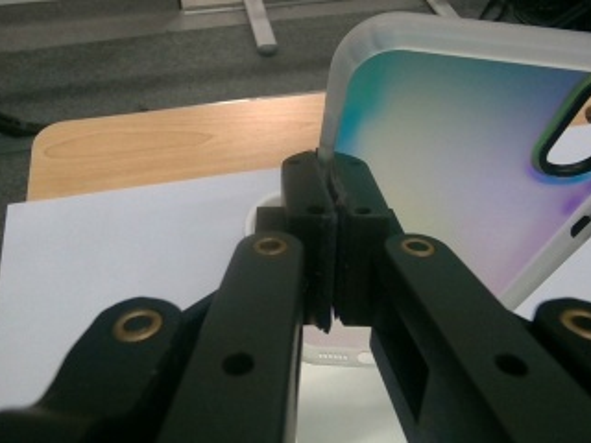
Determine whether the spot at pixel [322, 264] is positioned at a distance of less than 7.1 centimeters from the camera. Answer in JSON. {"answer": false}
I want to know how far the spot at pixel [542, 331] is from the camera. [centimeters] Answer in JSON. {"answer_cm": 6.3}
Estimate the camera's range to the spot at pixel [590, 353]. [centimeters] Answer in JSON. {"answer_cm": 5.6}
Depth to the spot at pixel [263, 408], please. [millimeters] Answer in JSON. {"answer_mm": 47}
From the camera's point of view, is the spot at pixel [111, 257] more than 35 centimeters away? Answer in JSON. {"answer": false}
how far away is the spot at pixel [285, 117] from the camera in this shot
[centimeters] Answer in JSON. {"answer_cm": 37.3}
